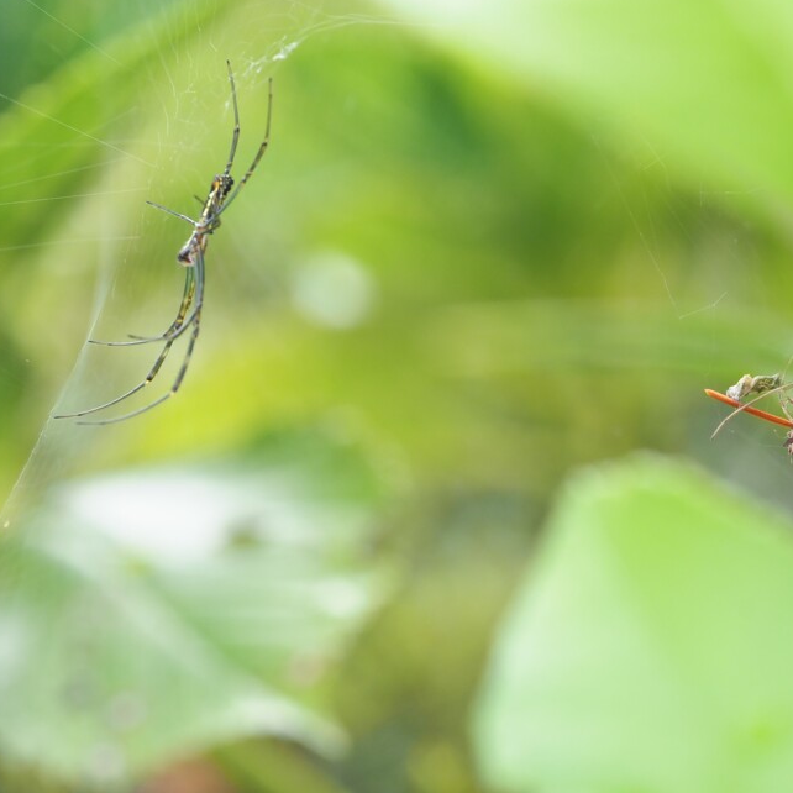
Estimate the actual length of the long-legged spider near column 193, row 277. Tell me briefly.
About 5.6 centimeters, I think.
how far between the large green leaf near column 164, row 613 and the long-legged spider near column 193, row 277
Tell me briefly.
Straight line: 6.2 centimeters.
